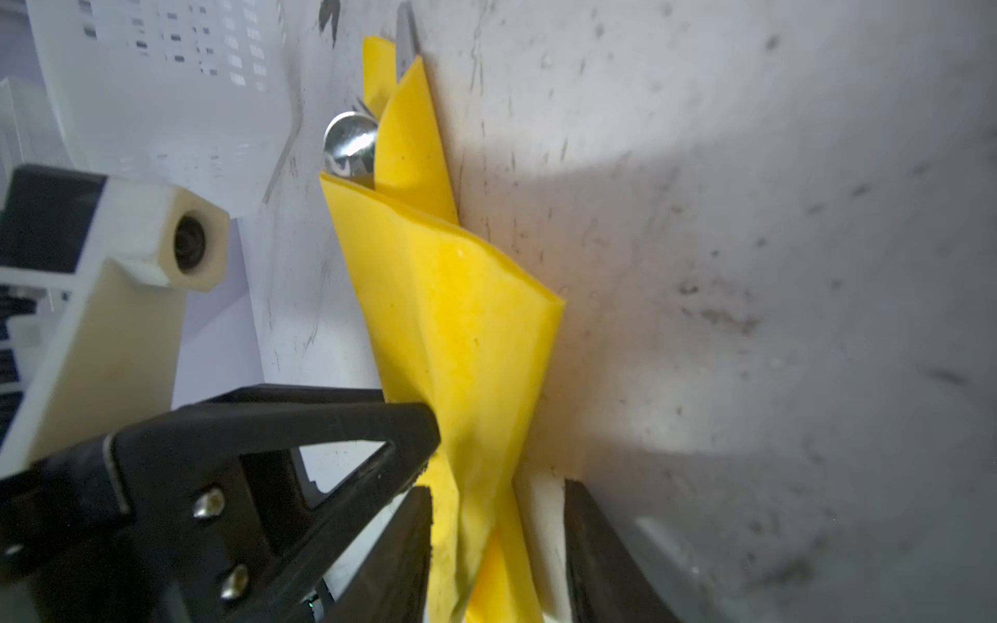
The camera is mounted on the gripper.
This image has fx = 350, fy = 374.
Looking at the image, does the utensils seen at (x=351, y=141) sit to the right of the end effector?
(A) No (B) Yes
A
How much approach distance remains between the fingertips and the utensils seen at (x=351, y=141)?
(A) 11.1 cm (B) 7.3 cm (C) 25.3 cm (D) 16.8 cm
B
